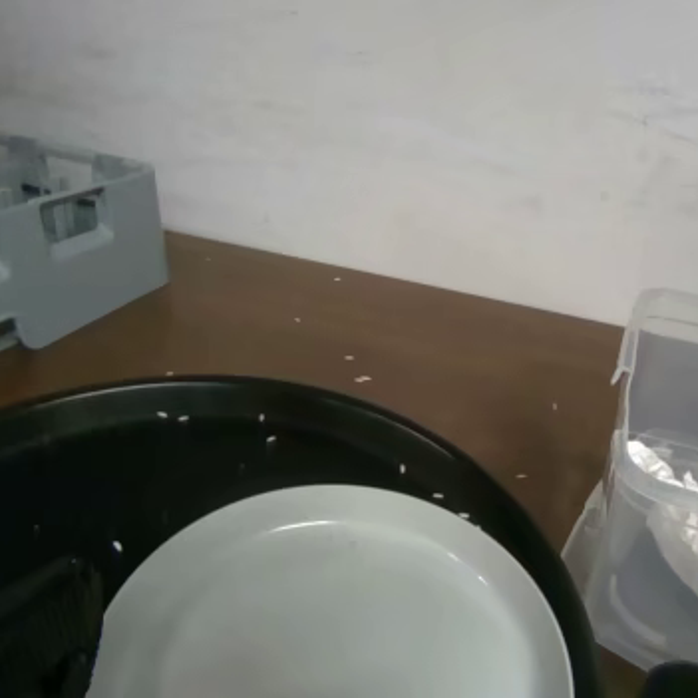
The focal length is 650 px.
What planar nudge makes the fingers point straight at the plate at (333, 603) in inches? Answer: 1.3 inches left; 5.9 inches down
After a 10 inches push forward along its pointing axis, is the end effector still shy of the plate at (333, 603)? Answer: No
